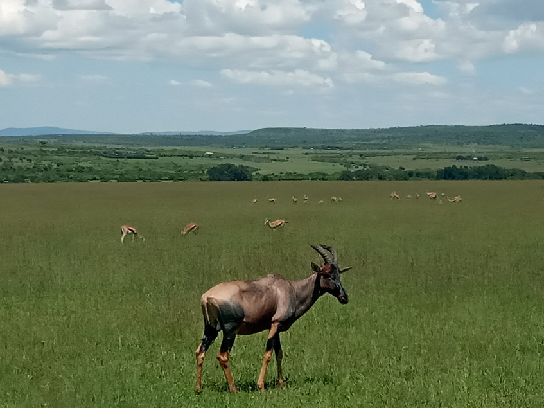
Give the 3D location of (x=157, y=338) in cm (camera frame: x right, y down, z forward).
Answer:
(-206, 242, 1531)

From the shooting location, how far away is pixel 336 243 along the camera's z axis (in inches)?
1142

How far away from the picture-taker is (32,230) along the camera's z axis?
34.3m

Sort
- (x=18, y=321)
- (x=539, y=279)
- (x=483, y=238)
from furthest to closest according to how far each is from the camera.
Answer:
(x=483, y=238)
(x=539, y=279)
(x=18, y=321)

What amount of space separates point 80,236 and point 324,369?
20789mm

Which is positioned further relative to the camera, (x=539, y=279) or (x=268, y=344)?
(x=539, y=279)

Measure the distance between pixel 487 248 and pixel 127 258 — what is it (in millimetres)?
11446

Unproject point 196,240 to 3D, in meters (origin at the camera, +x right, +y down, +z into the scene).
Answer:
(-2.68, 1.31, 30.32)

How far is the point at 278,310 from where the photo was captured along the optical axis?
11.5 metres

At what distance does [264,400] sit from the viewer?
1103 cm

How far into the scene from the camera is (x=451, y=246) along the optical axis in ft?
93.7

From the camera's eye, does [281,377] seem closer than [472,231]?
Yes

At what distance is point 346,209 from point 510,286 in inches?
991

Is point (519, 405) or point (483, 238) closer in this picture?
point (519, 405)

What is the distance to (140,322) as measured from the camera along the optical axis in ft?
54.1

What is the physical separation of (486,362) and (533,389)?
5.20 feet

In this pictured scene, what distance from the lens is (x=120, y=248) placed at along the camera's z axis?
1103 inches

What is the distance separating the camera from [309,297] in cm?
1190

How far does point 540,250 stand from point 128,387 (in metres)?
18.1

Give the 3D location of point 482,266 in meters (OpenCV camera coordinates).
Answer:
(5.74, 1.70, 23.44)

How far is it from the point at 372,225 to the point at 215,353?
75.3 feet

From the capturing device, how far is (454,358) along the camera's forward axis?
13.8 metres

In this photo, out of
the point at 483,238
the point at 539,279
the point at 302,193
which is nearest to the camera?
the point at 539,279
